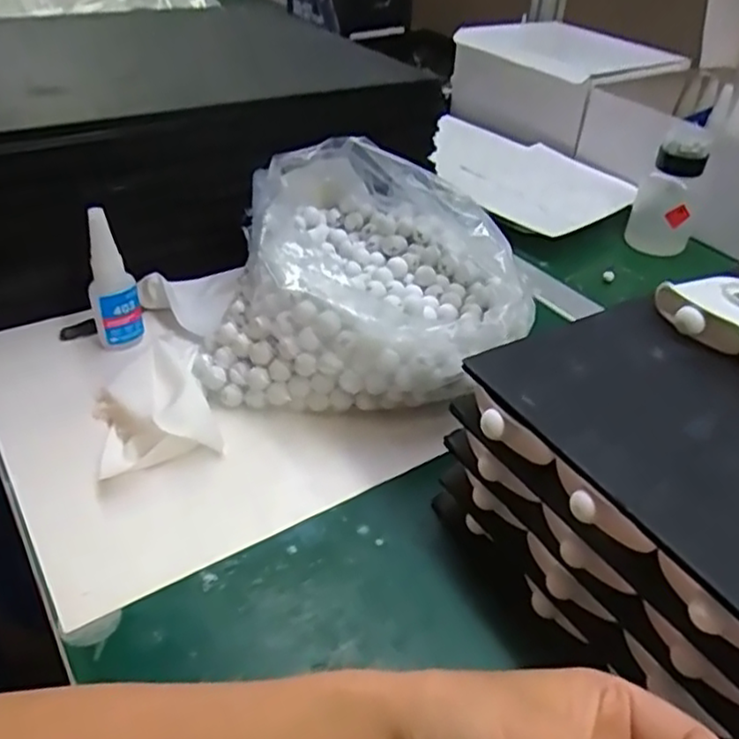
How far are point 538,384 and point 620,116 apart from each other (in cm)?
65.1

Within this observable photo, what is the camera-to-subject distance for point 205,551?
1.238 feet

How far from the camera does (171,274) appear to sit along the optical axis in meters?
0.579

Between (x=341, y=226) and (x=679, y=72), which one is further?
(x=679, y=72)

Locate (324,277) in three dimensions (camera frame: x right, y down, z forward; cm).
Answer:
(-3.1, -6.3, 45.8)

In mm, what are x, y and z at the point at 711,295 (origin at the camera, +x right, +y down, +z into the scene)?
(203, -44, 400)

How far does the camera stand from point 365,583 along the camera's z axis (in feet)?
1.223

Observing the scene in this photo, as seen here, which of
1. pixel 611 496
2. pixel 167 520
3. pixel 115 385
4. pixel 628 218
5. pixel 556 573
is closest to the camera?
pixel 611 496

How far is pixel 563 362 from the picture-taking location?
35.4cm

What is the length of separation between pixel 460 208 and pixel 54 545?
1.129 feet

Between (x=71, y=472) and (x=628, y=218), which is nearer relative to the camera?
(x=71, y=472)

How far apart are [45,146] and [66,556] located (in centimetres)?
28.6

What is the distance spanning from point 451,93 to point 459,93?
14 millimetres

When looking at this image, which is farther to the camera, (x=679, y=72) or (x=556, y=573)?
(x=679, y=72)

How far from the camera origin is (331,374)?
1.479ft

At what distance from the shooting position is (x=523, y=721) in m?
0.221

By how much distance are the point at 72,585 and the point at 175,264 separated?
30.3cm

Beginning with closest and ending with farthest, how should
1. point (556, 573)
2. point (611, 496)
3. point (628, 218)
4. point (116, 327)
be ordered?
point (611, 496)
point (556, 573)
point (116, 327)
point (628, 218)

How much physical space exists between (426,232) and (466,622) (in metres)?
0.328

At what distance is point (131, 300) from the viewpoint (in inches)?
20.13

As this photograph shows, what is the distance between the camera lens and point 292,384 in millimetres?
467

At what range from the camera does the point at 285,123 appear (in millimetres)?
566

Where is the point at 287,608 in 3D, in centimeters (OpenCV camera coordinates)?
(-4.3, 12.6, 35.7)
